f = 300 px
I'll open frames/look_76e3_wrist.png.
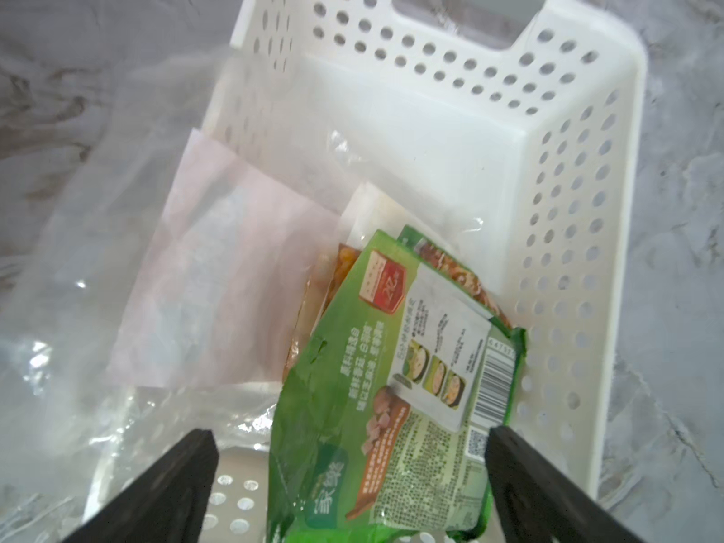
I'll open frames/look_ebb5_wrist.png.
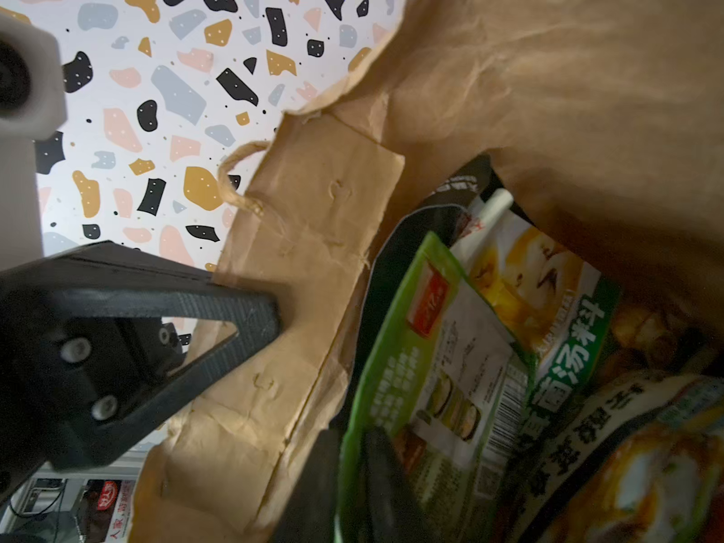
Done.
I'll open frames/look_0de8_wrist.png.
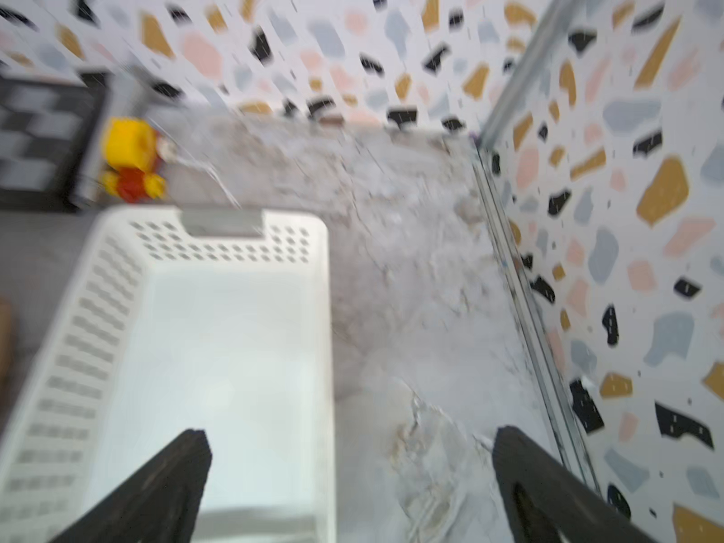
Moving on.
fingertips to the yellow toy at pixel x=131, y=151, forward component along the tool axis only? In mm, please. Along the gripper's pointing direction, the yellow toy at pixel x=131, y=151 lies ahead of the fingertips by 305 mm.
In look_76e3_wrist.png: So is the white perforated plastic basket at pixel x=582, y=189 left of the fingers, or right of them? With the gripper as reference, the white perforated plastic basket at pixel x=582, y=189 sits to the right.
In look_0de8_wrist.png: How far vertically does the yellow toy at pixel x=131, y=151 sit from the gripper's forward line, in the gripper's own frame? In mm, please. The TCP, moving up or down in the tool frame to center on the yellow toy at pixel x=131, y=151, needs to go 46 mm up.
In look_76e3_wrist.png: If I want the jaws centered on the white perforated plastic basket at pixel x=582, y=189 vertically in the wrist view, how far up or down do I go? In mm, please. In the gripper's frame, the white perforated plastic basket at pixel x=582, y=189 sits relative to its pointing line, up or down, at 47 mm up.
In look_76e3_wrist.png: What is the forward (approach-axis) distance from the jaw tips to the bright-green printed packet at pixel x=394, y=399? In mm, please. The axial distance from the jaws to the bright-green printed packet at pixel x=394, y=399 is 39 mm.
